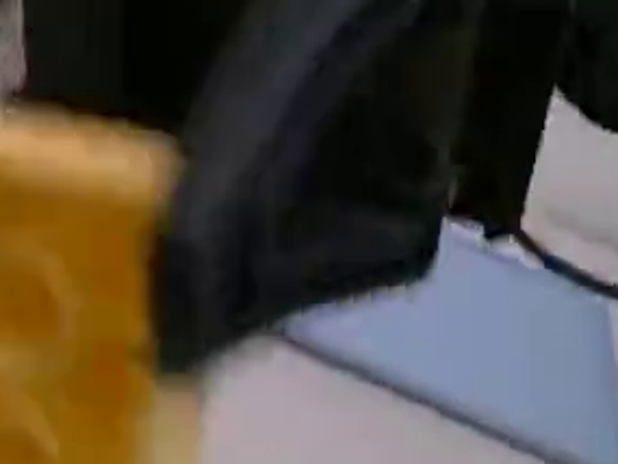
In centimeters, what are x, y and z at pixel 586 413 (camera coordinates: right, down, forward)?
(19.7, 12.9, 60.5)

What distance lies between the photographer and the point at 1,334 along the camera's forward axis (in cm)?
7.2

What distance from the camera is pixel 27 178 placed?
7.0cm

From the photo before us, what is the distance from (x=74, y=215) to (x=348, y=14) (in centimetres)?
3.3

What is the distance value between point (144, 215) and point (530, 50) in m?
0.097

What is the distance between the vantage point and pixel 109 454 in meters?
0.073

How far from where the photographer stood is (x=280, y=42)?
7.8 cm

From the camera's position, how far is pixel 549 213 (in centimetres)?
96.0

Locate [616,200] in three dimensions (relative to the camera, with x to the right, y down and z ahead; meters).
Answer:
(0.337, -0.034, 0.938)

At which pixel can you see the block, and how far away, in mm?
(1, 367), 73 mm

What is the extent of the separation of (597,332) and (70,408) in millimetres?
710

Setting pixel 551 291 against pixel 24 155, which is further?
pixel 551 291

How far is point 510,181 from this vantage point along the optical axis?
0.154 meters

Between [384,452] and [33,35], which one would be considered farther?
[384,452]

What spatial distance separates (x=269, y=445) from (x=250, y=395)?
4.3 centimetres

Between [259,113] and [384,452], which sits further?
[384,452]

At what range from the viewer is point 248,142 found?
0.070 meters

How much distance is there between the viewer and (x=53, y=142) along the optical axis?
7.2 centimetres
